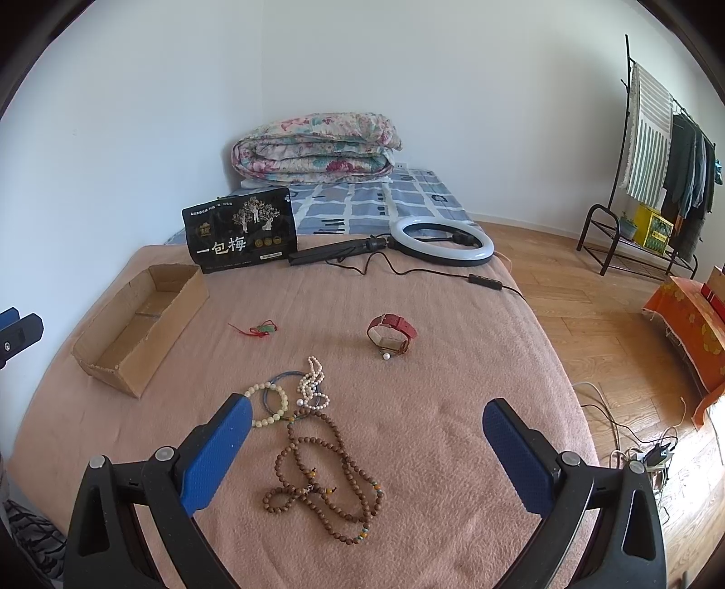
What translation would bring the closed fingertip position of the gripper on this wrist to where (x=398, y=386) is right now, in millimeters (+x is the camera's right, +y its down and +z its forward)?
(39, 51, 203)

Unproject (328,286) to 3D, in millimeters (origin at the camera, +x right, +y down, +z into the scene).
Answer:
(-65, -51, 496)

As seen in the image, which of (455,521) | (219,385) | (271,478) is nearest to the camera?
(455,521)

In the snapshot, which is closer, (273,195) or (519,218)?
(273,195)

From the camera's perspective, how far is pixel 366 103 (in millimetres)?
1257

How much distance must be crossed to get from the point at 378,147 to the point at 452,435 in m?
1.11

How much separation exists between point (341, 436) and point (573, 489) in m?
0.26

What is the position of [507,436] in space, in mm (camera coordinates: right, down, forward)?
(50, 43, 83)

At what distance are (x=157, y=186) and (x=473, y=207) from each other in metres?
1.72

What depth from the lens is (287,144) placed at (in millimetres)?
1003

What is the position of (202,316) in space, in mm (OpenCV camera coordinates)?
(-282, 4, 425)

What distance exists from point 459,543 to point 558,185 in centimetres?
208.1

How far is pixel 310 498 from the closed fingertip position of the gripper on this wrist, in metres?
0.18

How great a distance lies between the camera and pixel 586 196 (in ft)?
4.66

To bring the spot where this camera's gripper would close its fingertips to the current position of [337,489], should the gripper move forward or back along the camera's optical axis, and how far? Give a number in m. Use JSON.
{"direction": "forward", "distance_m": 0.105}

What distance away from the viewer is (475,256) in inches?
21.65

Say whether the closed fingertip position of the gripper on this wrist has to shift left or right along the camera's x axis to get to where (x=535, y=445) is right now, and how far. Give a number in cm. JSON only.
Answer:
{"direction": "right", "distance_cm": 5.4}

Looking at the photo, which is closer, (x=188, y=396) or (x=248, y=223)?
(x=188, y=396)

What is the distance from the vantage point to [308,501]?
0.717 feet

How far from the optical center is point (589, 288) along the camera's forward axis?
1125mm

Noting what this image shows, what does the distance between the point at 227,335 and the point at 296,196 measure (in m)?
0.77

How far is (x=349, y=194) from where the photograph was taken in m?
0.99

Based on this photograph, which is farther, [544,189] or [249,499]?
[544,189]

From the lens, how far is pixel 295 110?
50.08 inches

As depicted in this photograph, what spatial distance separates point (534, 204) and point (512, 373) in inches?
69.15

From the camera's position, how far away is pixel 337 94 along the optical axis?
3.997ft

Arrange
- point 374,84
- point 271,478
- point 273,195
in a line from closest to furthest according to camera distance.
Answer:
point 271,478
point 273,195
point 374,84
